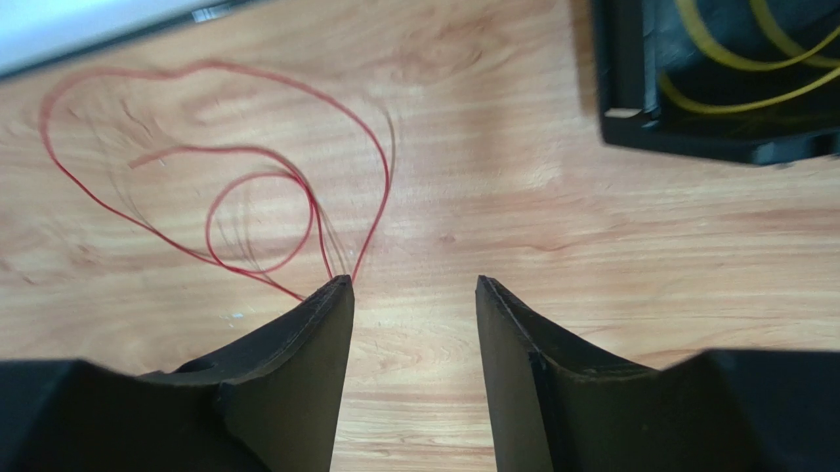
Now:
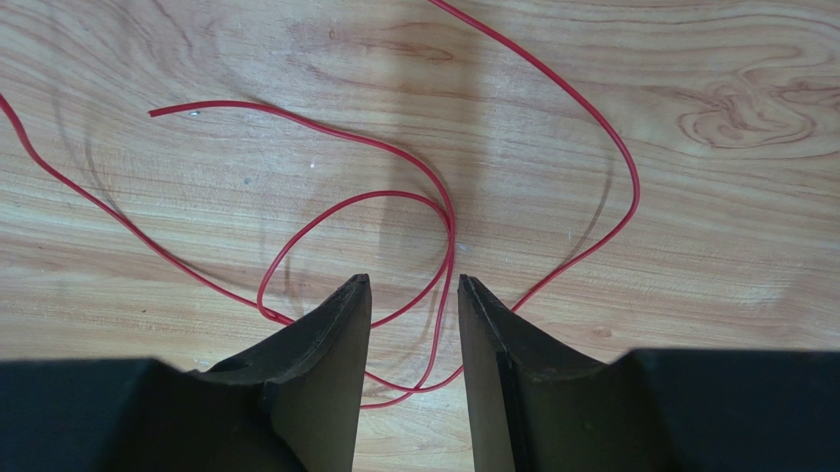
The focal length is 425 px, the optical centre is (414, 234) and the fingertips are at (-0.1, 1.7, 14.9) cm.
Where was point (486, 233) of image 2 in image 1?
[328, 186]
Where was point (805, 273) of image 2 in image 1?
[564, 149]
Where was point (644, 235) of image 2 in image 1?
[423, 157]
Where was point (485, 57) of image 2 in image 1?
[269, 86]
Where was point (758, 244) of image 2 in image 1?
[509, 139]
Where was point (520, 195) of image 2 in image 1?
[332, 155]
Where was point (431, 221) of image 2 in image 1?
[295, 188]
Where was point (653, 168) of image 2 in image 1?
[397, 111]
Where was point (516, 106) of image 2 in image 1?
[299, 104]
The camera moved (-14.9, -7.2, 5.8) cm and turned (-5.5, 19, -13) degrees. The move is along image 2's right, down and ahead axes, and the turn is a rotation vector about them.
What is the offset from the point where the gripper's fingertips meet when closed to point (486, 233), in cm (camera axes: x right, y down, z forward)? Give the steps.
Same point in image 1: (328, 186)
Lens distortion: small
Corrected for the turn = (328, 186) rotated by (5.5, -19, 13) degrees = (183, 96)
Parallax in x = 183 - 486 = -303 px
Pixels from centre = 183 - 414 = -231 px
Depth = (focal length * move right - pixels from centre * move ahead) / parallax = (425 * (-14.9) - (-231) * 5.8) / (-303) = (-6332.5 - (-1339.8)) / (-303) = -4992.7 / (-303) = 16.5 cm
Right of the camera = (x - centre x) * depth / focal length = (486 - 414) * 16.5 / 425 = 2.8 cm
Down from the camera = (y - centre y) * depth / focal length = (233 - 234) * 16.5 / 425 = 0.0 cm
From the fingertips = (right, down, depth) - fingertips = (2.8, 0.0, 16.5) - (-0.1, 1.7, 14.9) = (2.9, -1.7, 1.6) cm
Between the fingers? no
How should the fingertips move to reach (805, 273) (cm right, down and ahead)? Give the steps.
Same point in image 1: (564, 149)
Lens distortion: small
Corrected for the turn = (564, 149) rotated by (5.5, -19, 13) degrees = (439, 132)
Parallax in x = 439 - 805 = -366 px
Pixels from centre = 439 - 414 = 25 px
Depth = (focal length * move right - pixels from centre * move ahead) / parallax = (425 * (-14.9) - 25 * 5.8) / (-366) = (-6332.5 - 145) / (-366) = -6477.5 / (-366) = 17.7 cm
Right of the camera: about 16.5 cm
Down from the camera: about 1.6 cm
From the fingertips = (right, down, depth) - fingertips = (16.5, 1.6, 17.7) - (-0.1, 1.7, 14.9) = (16.6, -0.1, 2.8) cm
Between the fingers? no
